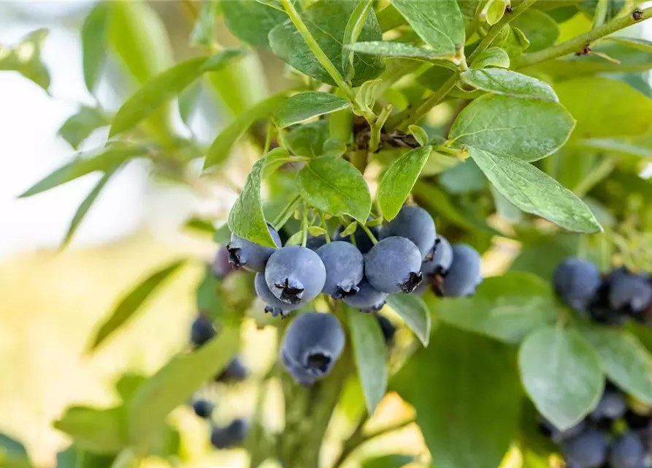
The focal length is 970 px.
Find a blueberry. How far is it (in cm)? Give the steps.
Location: (312, 346)
Edges: (296, 379), (328, 314)
Size in the image = √((328 − 296)² + (379 − 314)²) = 72 px
Real size ≈ 1.8 cm
Depth = focal length × real size ÷ size in the image = 970 × 1.8 ÷ 72 = 24.2 cm
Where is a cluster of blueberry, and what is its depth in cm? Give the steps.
Location: (225, 376)
Edges: (204, 316), (230, 447)
Size in the image = √((230 − 204)² + (447 − 316)²) = 134 px
Real size ≈ 5.0 cm
Depth = focal length × real size ÷ size in the image = 970 × 5.0 ÷ 134 = 36.2 cm
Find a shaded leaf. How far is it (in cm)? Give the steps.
Location: (561, 375)
Edges: (542, 328), (579, 421)
Size in the image = √((579 − 542)² + (421 − 328)²) = 100 px
Real size ≈ 2.9 cm
Depth = focal length × real size ÷ size in the image = 970 × 2.9 ÷ 100 = 28.1 cm
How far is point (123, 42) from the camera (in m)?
0.343
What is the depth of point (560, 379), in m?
0.279
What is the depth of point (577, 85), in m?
0.265
